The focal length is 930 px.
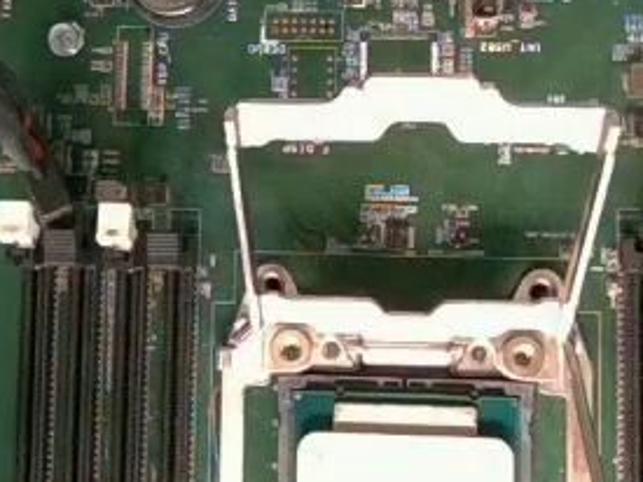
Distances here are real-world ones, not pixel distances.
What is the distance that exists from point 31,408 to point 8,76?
2.90 inches

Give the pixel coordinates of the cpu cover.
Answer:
(419, 115)

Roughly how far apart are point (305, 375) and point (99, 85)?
75mm

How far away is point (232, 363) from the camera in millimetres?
196

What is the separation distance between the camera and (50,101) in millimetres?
199

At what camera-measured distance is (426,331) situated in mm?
187

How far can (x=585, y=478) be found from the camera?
0.194 metres

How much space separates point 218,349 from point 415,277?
0.043 metres

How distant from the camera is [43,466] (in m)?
0.196

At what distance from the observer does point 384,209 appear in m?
0.196

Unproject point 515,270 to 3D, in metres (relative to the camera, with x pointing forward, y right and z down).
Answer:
(0.195, 0.040, 0.006)

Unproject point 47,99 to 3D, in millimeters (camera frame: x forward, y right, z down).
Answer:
(199, -60, -31)

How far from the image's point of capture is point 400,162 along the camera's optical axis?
0.195m

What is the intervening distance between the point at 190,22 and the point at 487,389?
0.320 feet

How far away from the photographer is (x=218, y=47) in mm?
197
